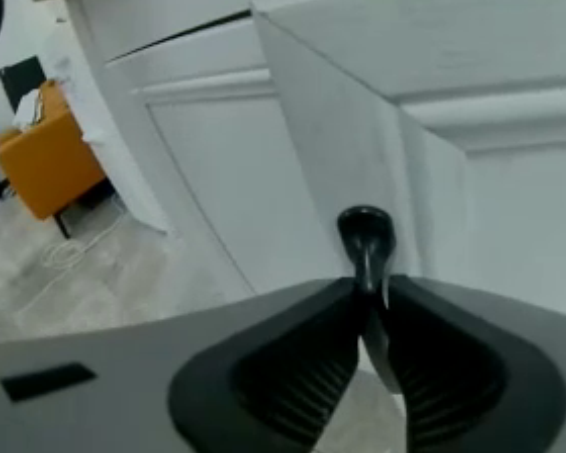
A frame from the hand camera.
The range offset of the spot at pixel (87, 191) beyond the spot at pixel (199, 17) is 156 cm.
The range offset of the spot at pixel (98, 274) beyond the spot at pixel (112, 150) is 22 cm.
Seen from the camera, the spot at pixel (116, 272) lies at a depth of 129 cm.
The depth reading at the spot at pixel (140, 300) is 114 cm.
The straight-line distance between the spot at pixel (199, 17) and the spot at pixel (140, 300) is 113 cm.
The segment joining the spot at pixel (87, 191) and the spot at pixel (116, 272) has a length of 73 cm.
